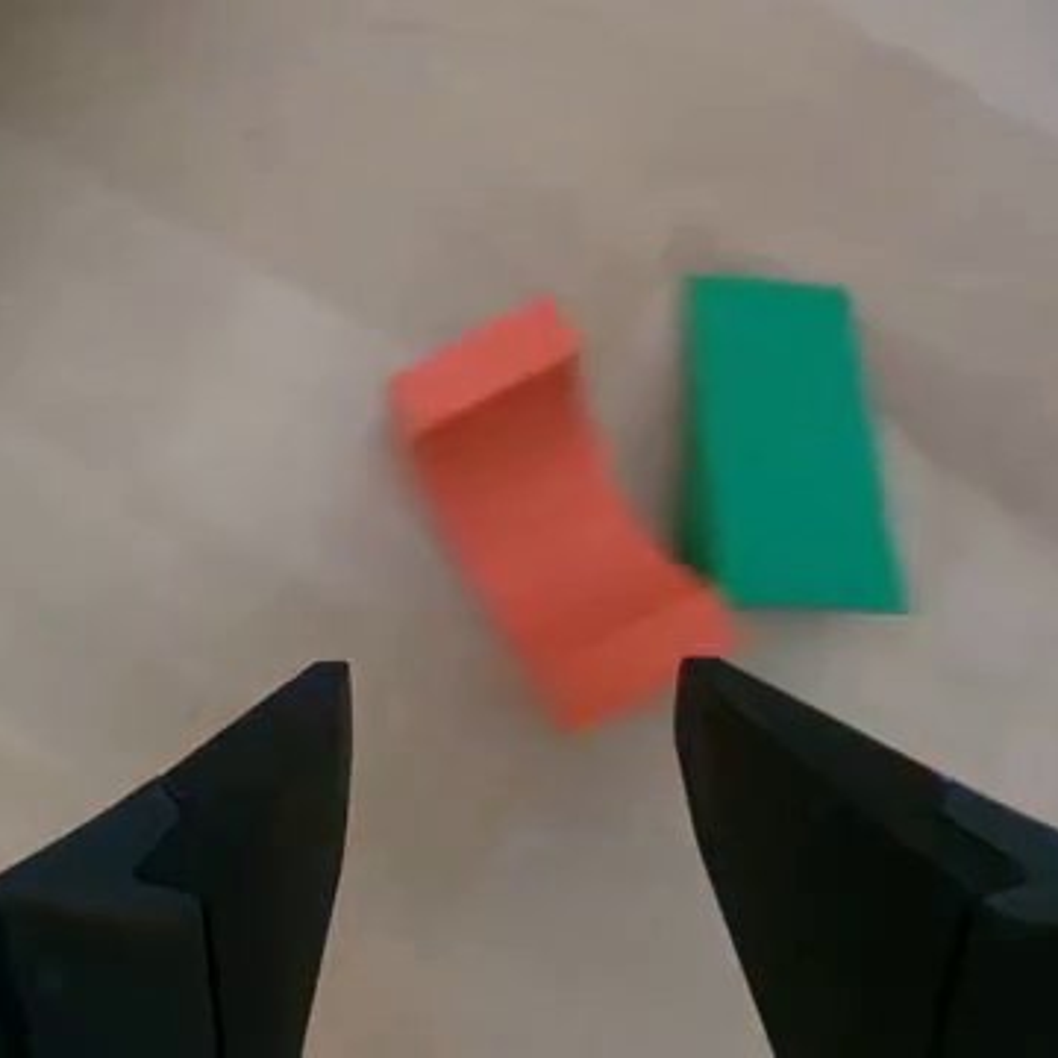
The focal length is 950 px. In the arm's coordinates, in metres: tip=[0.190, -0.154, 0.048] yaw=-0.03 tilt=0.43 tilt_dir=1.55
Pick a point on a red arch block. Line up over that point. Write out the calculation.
Red arch block: at (559, 551)
Going straight down, the gripper lands at: (479, 667)
Gap right in the picture ~ 0.010 m
Gap up in the picture ~ 0.019 m
Picture right, in the arm's axes = (cos(yaw), sin(yaw)) = (cos(-0.03), sin(-0.03)) = (1.000, -0.030)
Picture up, in the arm's axes = (-sin(yaw), cos(yaw)) = (0.030, 1.000)
Move = gap right * picture right + gap up * picture up = 0.010 * (1.000, -0.030) + 0.019 * (0.030, 1.000) = (0.011, 0.019) m
Goal = tip + move = (0.190, -0.154) + (0.011, 0.019) = (0.201, -0.135) m
Distance to move = sqrt(0.011**2 + 0.019**2) = 0.022 m
Lined up already (within 0.02 m)? 0.022 >= 0.02, so no
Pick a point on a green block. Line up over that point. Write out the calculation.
Green block: at (786, 442)
Going straight down, the gripper lands at: (479, 667)
Gap right in the picture ~ 0.049 m
Gap up in the picture ~ 0.037 m
Picture right, in the arm's axes = (cos(yaw), sin(yaw)) = (cos(-0.03), sin(-0.03)) = (1.000, -0.030)
Picture up, in the arm's axes = (-sin(yaw), cos(yaw)) = (0.030, 1.000)
Move = gap right * picture right + gap up * picture up = 0.049 * (1.000, -0.030) + 0.037 * (0.030, 1.000) = (0.050, 0.036) m
Goal = tip + move = (0.190, -0.154) + (0.050, 0.036) = (0.240, -0.118) m
Distance to move = sqrt(0.050**2 + 0.036**2) = 0.062 m
Lined up already (within 0.02 m)? 0.062 >= 0.02, so no
